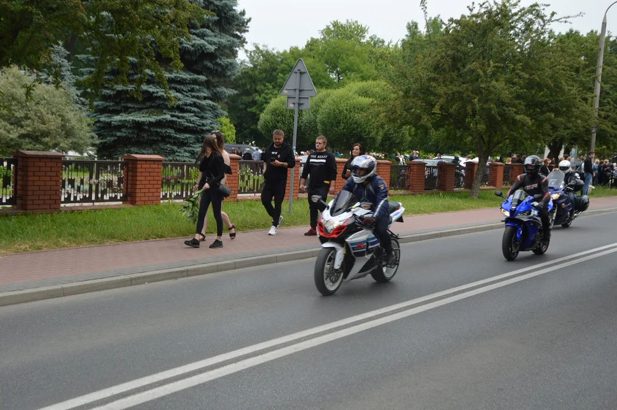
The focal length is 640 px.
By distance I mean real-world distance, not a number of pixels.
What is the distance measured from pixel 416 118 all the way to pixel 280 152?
12.5 m

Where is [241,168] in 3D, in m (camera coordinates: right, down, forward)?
(-1.84, -0.99, 17.34)

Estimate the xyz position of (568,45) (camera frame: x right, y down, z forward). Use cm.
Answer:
(1013, -621, 2478)

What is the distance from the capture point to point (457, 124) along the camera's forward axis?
77.7 ft

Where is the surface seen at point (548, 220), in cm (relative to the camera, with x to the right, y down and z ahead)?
(408, 26, 1081)

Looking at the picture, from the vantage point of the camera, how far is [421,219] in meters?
16.2

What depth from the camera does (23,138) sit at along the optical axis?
2762cm

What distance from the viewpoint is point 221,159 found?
10.3 metres

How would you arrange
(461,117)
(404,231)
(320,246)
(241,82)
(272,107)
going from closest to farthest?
(320,246), (404,231), (461,117), (272,107), (241,82)

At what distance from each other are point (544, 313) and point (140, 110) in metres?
20.8

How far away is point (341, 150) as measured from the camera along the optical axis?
179 ft

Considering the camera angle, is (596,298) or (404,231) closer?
(596,298)

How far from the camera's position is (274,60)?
77500 mm

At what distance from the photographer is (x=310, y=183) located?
11.9 m

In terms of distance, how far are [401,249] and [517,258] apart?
6.81ft

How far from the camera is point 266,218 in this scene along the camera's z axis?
1362cm

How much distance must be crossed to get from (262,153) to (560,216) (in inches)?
724

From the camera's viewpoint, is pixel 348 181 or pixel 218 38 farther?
pixel 218 38

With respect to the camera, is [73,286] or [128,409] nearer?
[128,409]

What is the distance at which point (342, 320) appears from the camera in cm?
636

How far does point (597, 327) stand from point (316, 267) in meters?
2.99

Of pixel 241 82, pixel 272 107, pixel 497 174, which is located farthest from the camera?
pixel 241 82

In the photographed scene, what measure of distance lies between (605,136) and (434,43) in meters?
12.9
